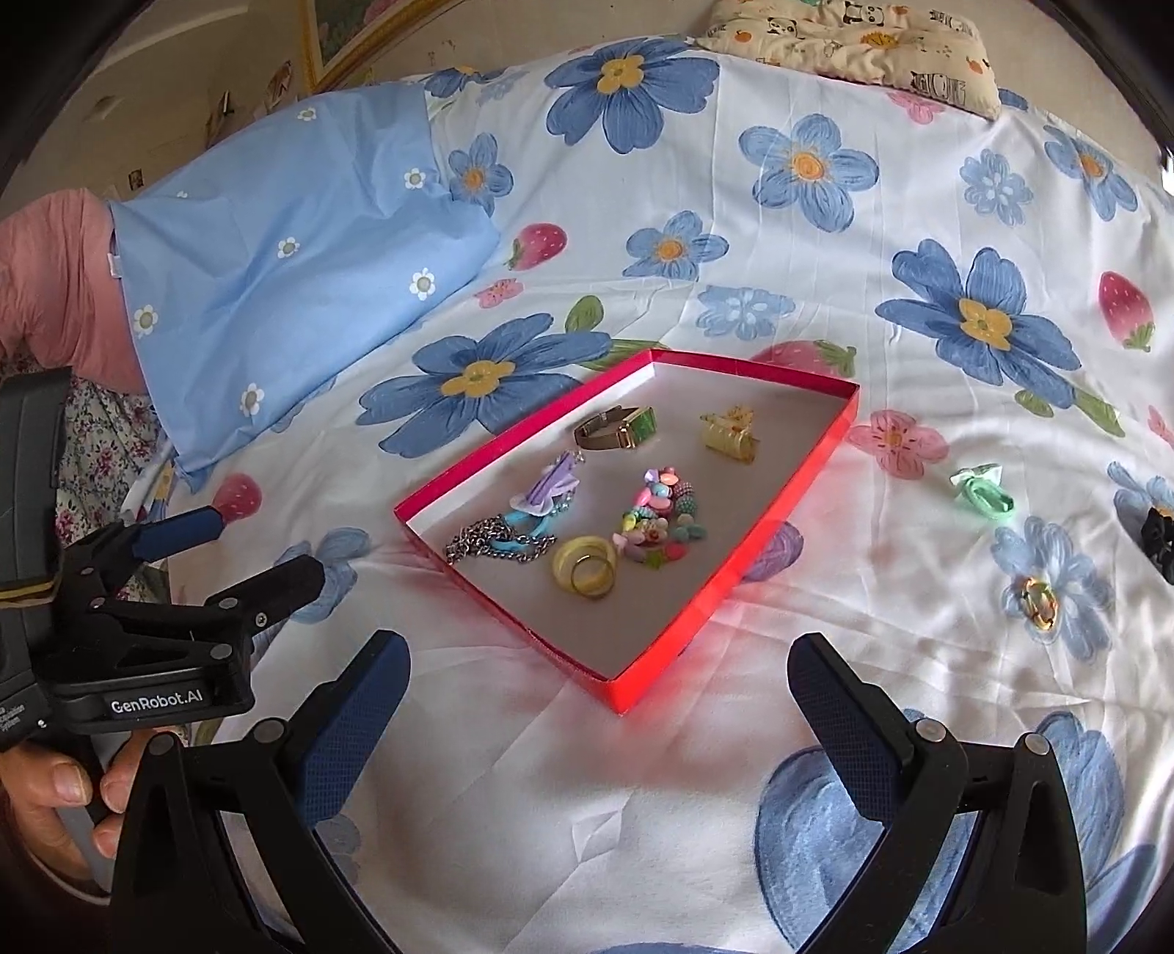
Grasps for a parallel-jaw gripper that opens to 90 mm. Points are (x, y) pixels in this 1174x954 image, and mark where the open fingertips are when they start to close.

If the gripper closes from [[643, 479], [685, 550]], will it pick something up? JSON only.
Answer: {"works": true}

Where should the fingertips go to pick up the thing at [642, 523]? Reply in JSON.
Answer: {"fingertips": [[641, 481], [690, 556]]}

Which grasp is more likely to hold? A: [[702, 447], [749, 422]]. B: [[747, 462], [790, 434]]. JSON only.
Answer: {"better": "A", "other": "slips"}

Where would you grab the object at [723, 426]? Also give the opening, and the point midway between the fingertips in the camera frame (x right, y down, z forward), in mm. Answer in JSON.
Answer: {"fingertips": [[707, 452], [754, 423]], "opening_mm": 50, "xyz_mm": [95, -46, 304]}

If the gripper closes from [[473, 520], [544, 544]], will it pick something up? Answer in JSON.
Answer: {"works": false, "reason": "misses"}

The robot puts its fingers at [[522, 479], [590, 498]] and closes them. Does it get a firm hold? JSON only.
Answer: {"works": true}

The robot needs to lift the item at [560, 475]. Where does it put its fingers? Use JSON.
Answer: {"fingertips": [[518, 488], [576, 501]]}

